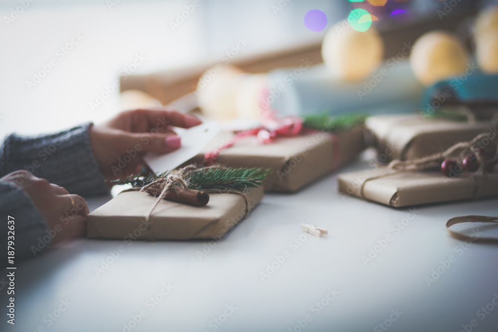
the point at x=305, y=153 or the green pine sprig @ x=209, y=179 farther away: point at x=305, y=153
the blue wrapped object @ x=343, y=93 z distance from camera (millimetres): 1016
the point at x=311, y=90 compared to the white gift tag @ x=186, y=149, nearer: white gift tag @ x=186, y=149
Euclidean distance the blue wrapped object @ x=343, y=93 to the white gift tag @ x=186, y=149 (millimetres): 485
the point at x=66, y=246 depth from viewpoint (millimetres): 498
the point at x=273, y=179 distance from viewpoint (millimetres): 626
